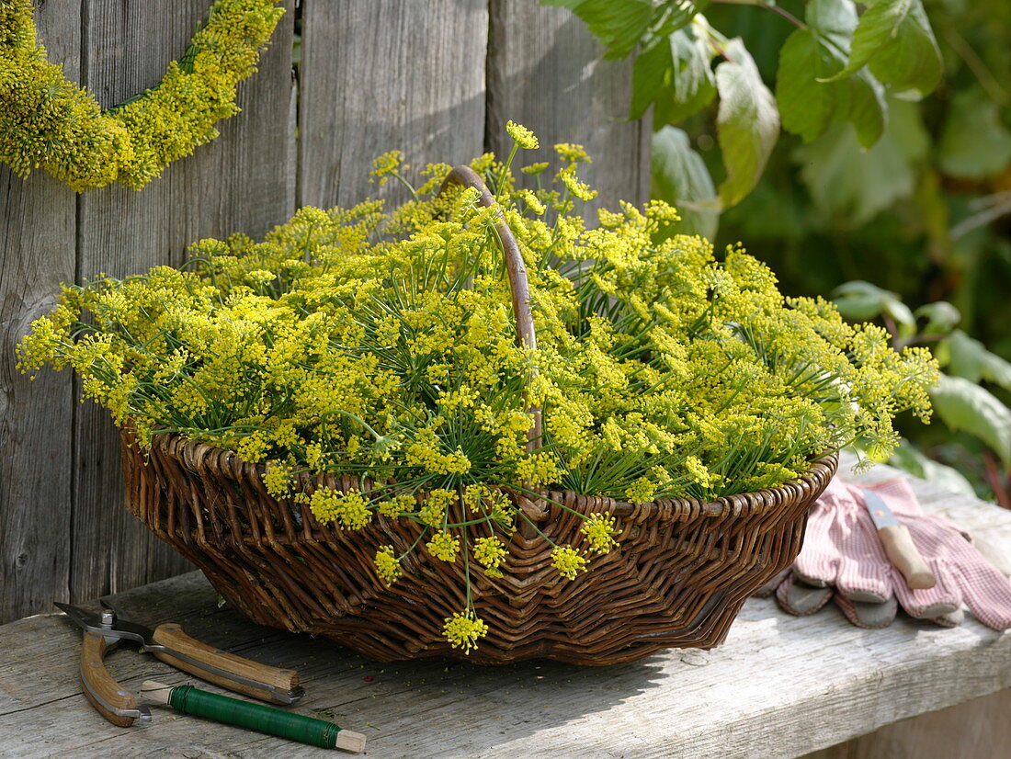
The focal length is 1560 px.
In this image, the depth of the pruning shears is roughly 1247 millimeters.
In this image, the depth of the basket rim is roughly 1115 millimeters.
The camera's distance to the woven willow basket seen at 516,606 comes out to 1163 millimeters.
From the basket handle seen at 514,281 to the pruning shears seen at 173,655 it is 415 millimeters.
